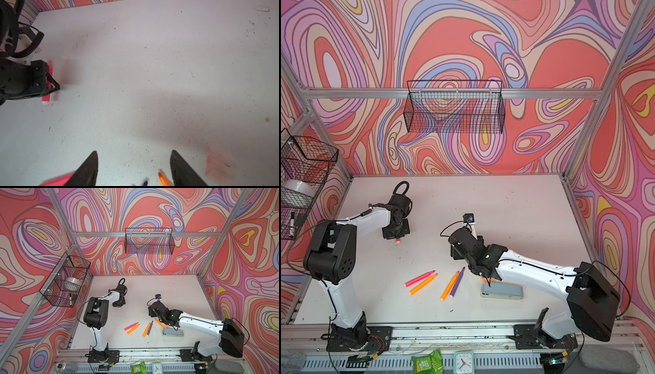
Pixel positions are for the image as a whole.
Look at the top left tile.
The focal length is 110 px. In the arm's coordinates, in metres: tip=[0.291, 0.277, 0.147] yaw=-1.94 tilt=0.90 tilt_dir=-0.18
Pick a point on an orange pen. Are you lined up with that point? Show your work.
Orange pen: at (165, 181)
Going straight down, the gripper lands at: (146, 149)
Error right in the picture ≈ 0.029 m
Error up in the picture ≈ -0.045 m
Picture right, in the arm's axes = (cos(yaw), sin(yaw)) = (cos(-1.94), sin(-1.94)) = (-0.361, -0.933)
Picture up, in the arm's axes = (-sin(yaw), cos(yaw)) = (0.933, -0.361)
Move = error right · picture right + error up · picture up = 0.029 · (-0.361, -0.933) + (-0.045) · (0.933, -0.361) = (-0.052, -0.011) m
New position = tip + move = (0.291, 0.277) + (-0.052, -0.011) = (0.239, 0.266) m
Distance to move = √((-0.052)² + (-0.011)²) = 0.053 m
Lined up (within 0.02 m)? 0.053 ≥ 0.02, so no
